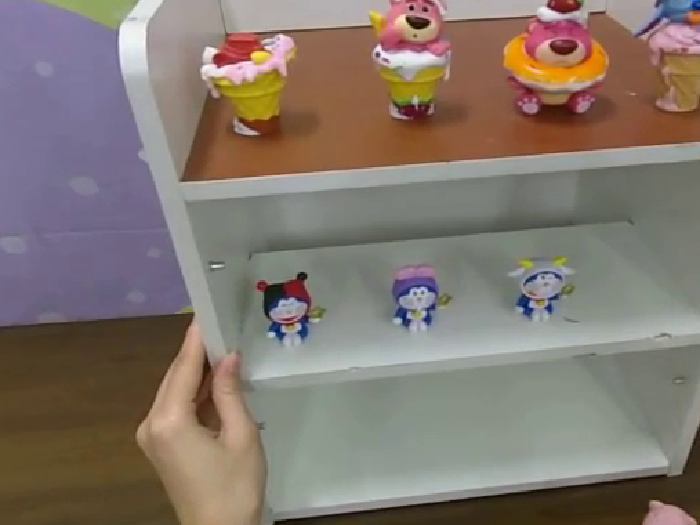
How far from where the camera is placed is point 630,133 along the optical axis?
360 millimetres

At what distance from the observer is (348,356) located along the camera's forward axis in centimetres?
43.4

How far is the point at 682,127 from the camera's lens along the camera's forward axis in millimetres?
359

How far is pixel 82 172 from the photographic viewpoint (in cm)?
61.9

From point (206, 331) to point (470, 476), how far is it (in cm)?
25.1

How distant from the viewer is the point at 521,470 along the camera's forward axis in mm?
527

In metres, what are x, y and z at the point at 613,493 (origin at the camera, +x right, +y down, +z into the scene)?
(0.195, 0.189, 0.512)

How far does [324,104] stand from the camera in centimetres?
39.4

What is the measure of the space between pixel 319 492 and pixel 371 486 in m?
0.04

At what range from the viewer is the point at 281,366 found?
432mm

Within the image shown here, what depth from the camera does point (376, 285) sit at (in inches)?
19.26

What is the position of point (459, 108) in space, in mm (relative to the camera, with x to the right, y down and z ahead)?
(62, -97, 386)

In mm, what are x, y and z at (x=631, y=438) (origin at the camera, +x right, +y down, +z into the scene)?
(222, 154, 542)

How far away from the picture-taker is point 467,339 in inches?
17.26

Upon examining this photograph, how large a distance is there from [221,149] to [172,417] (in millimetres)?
154
